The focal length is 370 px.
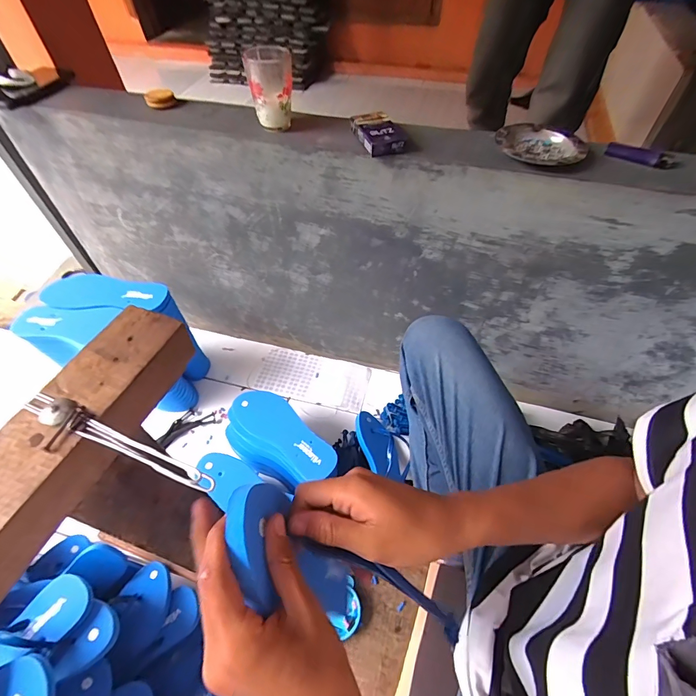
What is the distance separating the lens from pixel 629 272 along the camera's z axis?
55.2 centimetres

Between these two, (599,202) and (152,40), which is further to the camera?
(152,40)

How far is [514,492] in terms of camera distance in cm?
32.2

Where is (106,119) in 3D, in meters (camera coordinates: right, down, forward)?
(-0.388, -0.367, 0.598)

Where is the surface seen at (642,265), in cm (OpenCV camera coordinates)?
(42.5, -12.0, 53.7)

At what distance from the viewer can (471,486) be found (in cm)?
47.5

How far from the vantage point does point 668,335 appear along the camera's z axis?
61.4cm

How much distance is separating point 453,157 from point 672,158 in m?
0.276

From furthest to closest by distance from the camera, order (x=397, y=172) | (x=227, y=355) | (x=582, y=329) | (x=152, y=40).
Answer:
(x=152, y=40) > (x=227, y=355) > (x=582, y=329) > (x=397, y=172)

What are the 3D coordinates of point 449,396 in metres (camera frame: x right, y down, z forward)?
(0.137, 0.066, 0.501)

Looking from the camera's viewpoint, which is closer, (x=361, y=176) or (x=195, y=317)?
(x=361, y=176)

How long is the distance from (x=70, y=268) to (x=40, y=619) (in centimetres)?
90.5

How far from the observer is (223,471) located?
25.83 inches

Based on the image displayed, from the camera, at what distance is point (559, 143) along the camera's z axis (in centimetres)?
51.3

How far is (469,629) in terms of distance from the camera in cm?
37.2

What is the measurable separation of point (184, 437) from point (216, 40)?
1.894 metres

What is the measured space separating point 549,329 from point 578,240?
0.188 metres

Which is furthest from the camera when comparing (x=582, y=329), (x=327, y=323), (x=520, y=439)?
(x=327, y=323)

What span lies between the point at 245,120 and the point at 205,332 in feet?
1.824

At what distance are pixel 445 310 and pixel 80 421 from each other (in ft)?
2.003

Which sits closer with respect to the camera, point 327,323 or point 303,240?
point 303,240

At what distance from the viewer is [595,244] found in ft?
1.758

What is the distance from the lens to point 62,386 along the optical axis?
259mm
